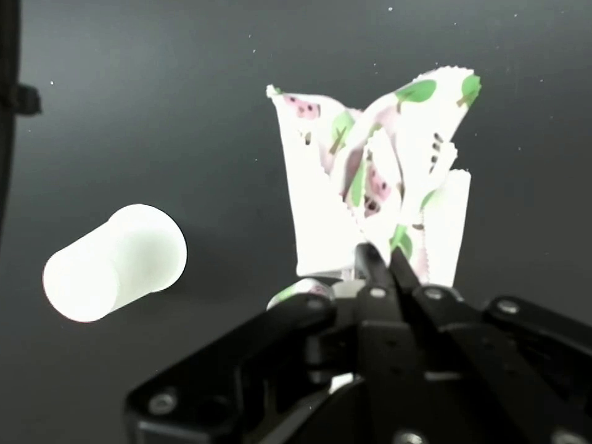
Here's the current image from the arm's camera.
pixel (x=509, y=367) z distance from camera:
90 millimeters
pixel (x=30, y=180) depth:
457 millimeters
depth to pixel (x=394, y=36):
386 millimeters
depth of pixel (x=361, y=155):
165 millimeters
